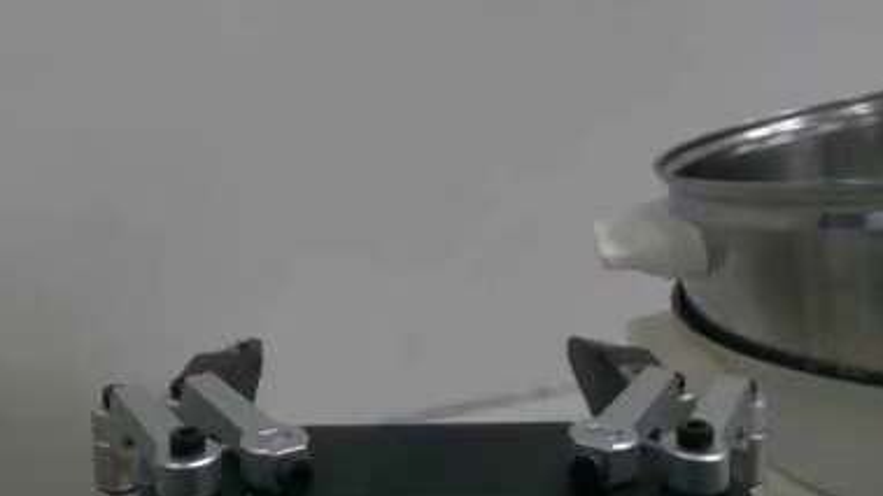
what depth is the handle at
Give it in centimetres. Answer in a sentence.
In this image, the depth of the handle is roughly 34.6 centimeters.
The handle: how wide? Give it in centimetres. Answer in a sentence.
The width of the handle is 4.4 centimeters.
